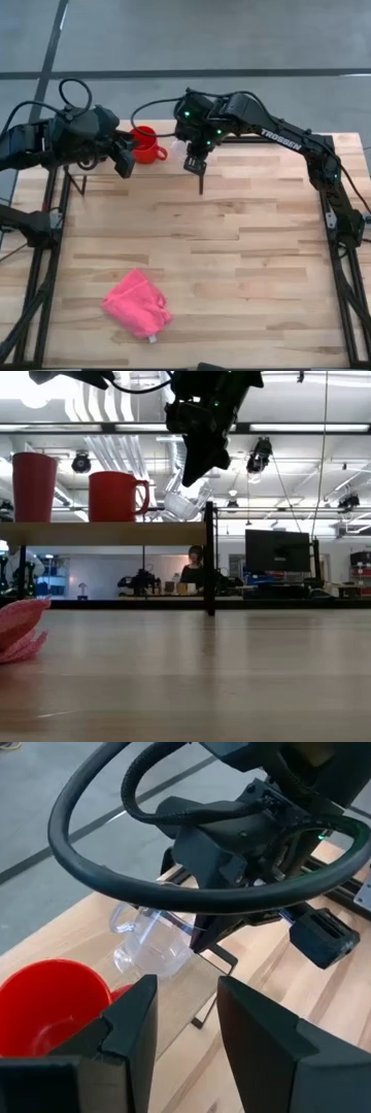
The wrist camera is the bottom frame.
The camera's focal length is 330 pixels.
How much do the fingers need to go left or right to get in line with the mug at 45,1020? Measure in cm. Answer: Left by 10.7 centimeters
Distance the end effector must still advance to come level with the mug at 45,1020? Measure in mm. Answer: Roughly 146 millimeters
